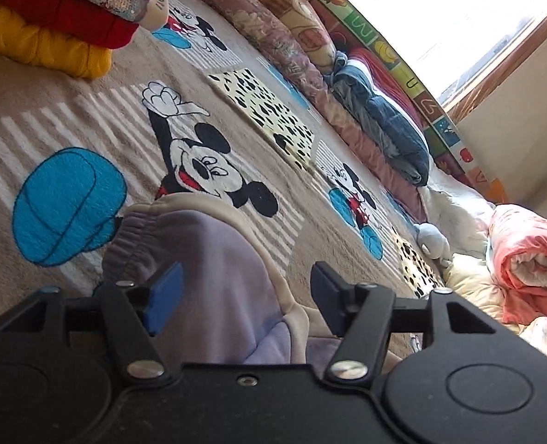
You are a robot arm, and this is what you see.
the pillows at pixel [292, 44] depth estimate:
1.13 meters
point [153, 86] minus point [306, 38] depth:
-0.74 meters
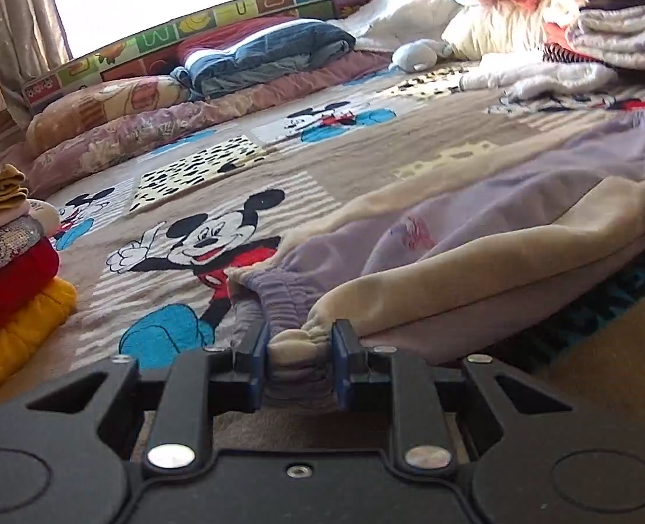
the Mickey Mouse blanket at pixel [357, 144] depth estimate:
0.64 meters
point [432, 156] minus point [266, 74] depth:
-0.75 meters
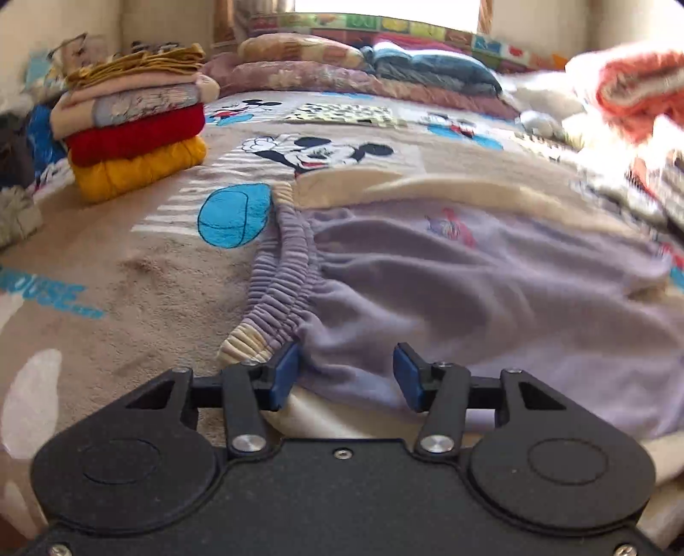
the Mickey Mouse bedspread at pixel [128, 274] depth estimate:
0.20 meters
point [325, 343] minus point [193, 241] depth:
-0.08 meters
